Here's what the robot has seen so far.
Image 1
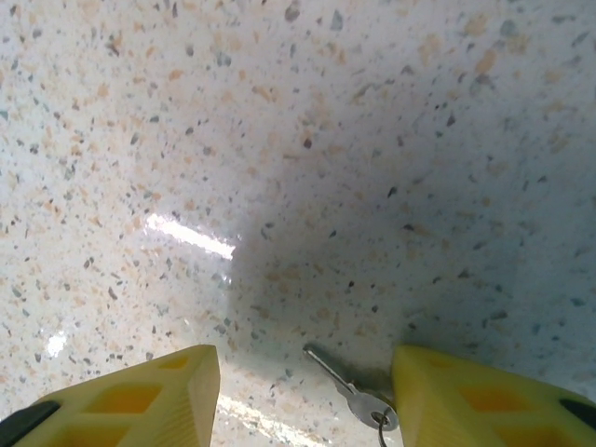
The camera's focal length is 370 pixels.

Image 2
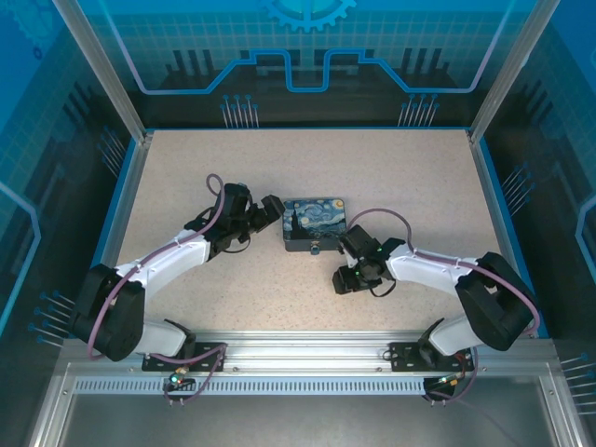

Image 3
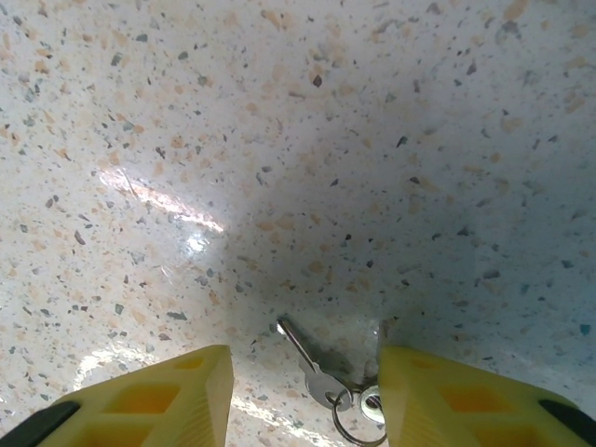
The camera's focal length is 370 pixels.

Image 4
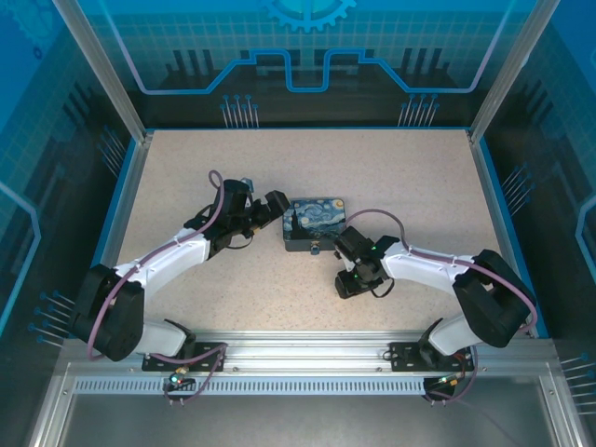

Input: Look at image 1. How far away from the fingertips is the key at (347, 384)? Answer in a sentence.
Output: That's about 1.5 centimetres.
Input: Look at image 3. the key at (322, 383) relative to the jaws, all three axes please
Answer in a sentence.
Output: Go 0.5 centimetres right, 1.2 centimetres down and 0.4 centimetres forward.
